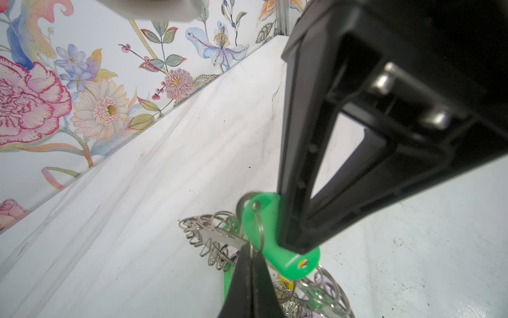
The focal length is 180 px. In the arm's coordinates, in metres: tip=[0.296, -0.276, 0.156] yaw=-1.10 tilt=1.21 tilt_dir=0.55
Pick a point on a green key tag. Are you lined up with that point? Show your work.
Green key tag: at (293, 265)
Where the gripper would land, going straight down: (249, 257)
Offset right in the picture ≈ 0.022 m
Offset up in the picture ≈ -0.006 m
Picture right, in the arm's axes = (cos(yaw), sin(yaw)) = (cos(-1.10), sin(-1.10)) = (0.454, -0.891)
Picture up, in the arm's axes = (-sin(yaw), cos(yaw)) = (0.891, 0.454)
Move = offset right × picture right + offset up × picture up = 0.022 × (0.454, -0.891) + (-0.006) × (0.891, 0.454) = (0.005, -0.022) m
Target = tip + move = (0.296, -0.276) + (0.005, -0.022) = (0.301, -0.298) m
Length of the move = √(0.005² + (-0.022)²) = 0.023 m
Lined up (within 0.02 m)? 0.023 ≥ 0.02, so no
